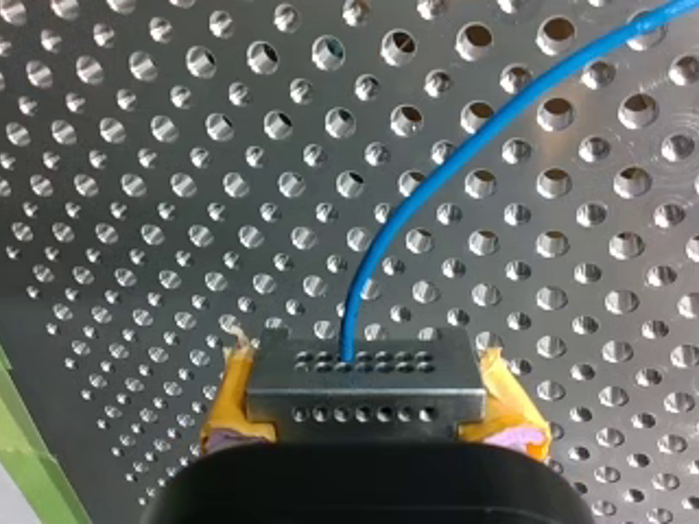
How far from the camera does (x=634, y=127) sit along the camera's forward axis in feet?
0.561

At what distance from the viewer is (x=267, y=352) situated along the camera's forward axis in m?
0.123

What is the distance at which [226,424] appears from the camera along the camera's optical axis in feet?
0.366

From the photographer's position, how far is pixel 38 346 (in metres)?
0.303

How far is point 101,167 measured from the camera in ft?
0.760

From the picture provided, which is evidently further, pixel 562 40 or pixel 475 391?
pixel 562 40

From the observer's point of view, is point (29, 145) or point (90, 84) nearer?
point (90, 84)

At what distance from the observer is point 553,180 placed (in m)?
0.187

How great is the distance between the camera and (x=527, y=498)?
0.254ft

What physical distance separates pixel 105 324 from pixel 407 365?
7.90 inches

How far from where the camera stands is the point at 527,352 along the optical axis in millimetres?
222

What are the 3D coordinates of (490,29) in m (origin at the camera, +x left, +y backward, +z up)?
(-0.036, -0.168, 0.059)

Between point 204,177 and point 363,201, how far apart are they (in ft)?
0.182

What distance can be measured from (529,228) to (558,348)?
0.158ft

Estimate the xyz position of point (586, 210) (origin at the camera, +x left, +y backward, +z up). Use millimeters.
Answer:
(-68, -189, 15)

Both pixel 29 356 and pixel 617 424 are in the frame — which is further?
pixel 29 356

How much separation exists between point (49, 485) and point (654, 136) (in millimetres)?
364

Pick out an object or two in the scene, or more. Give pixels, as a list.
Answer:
- cable [394, 228]
